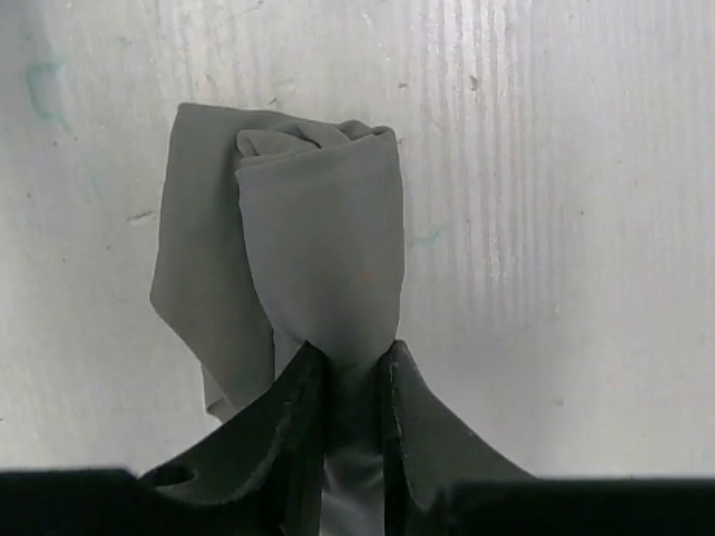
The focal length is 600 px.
Q1. How far off is the grey underwear roll at x=308, y=238 from whoever took this picture? Answer in inches. Roughly is fine.
A1. about 5 in

Q2. Tell me if pixel x=340, y=36 is nearer to the camera than 4 in.
A2. no

Q3. Of pixel x=190, y=142 and pixel x=67, y=450, is the latter farther from the camera?
A3. yes

